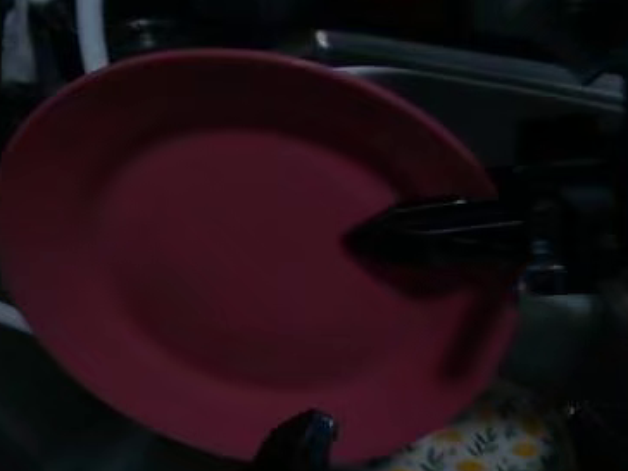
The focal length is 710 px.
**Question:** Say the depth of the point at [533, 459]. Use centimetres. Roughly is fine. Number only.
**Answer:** 39

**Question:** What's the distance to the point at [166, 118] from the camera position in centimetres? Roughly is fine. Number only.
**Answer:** 26

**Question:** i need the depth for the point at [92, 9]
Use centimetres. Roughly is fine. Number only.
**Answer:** 27

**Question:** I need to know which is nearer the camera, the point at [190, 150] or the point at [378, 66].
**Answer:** point at [190, 150]

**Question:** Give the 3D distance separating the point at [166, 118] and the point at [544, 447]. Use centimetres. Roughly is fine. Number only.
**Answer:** 28

